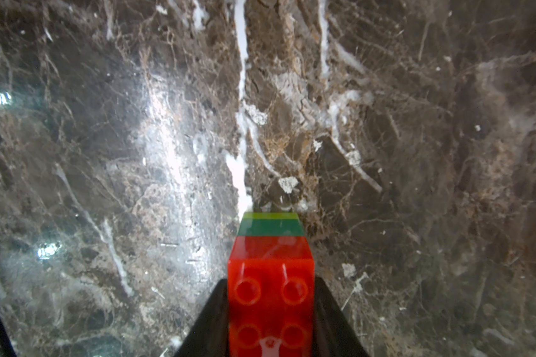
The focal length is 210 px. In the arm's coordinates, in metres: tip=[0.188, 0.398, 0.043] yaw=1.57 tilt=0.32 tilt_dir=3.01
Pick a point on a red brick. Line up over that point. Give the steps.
Red brick: at (270, 295)
Going straight down, the gripper lands at: (272, 289)
Offset right in the picture: about -0.002 m
Offset up in the picture: about 0.008 m (measured parallel to the ground, though from here the point appears below the landing spot)
Picture right, in the arm's axes = (cos(yaw), sin(yaw)) = (cos(1.57), sin(1.57)) = (0.001, 1.000)
Picture up, in the arm's axes = (-sin(yaw), cos(yaw)) = (-1.000, 0.001)
Move = offset right * picture right + offset up * picture up = -0.002 * (0.001, 1.000) + 0.008 * (-1.000, 0.001) = (-0.008, -0.002) m
Goal = tip + move = (0.188, 0.398) + (-0.008, -0.002) = (0.180, 0.396) m
Distance to move = sqrt((-0.008)^2 + (-0.002)^2) = 0.008 m
Lined up before the move (within 0.02 m)? 0.008 < 0.02, so yes
